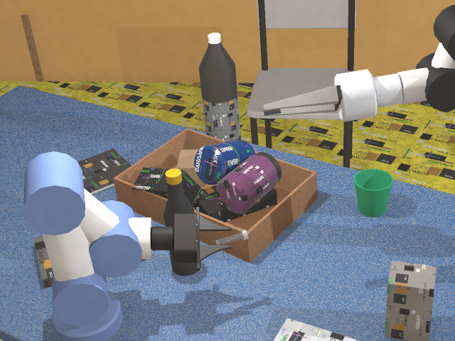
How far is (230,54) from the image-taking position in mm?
4106

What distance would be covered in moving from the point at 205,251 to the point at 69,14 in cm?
312.7

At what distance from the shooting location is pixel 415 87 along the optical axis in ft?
3.991

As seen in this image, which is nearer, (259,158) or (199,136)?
(259,158)

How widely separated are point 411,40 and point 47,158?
3038mm

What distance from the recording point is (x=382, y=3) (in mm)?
3794

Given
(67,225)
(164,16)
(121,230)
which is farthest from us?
(164,16)

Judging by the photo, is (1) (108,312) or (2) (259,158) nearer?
(1) (108,312)

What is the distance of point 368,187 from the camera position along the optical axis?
161.2 cm

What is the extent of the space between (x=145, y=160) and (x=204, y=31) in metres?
2.459

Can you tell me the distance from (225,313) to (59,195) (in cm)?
41.3

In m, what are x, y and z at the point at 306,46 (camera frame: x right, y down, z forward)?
(0.432, -0.683, 4.002)

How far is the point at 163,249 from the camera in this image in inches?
52.14

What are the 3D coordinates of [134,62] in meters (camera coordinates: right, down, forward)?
(-0.541, -0.628, 4.243)

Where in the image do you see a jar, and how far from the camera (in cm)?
(249, 182), 152.6 cm

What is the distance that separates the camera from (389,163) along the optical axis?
3384 millimetres

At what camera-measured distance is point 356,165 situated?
3.395m

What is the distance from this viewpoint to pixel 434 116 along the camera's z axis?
3.715 metres
